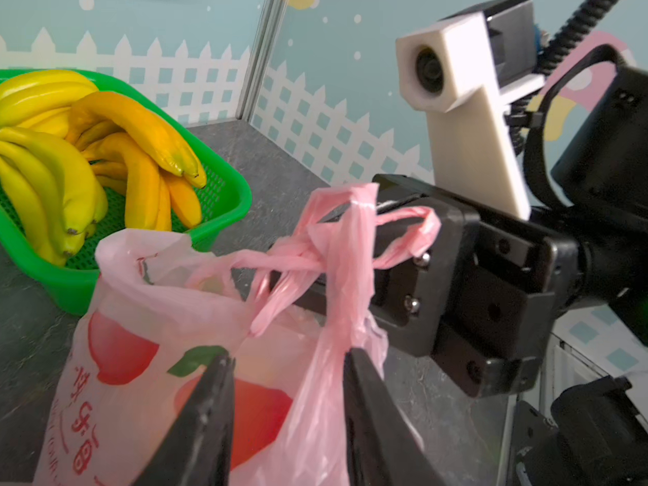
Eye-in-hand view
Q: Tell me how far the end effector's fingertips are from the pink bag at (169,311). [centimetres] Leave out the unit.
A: 8.1
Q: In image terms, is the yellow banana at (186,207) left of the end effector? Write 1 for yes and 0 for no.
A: 1
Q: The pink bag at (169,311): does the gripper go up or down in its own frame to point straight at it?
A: down
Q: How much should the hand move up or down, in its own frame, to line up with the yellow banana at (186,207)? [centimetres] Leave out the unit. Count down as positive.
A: 12.7
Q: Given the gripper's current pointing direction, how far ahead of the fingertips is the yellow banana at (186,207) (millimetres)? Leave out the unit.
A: 329
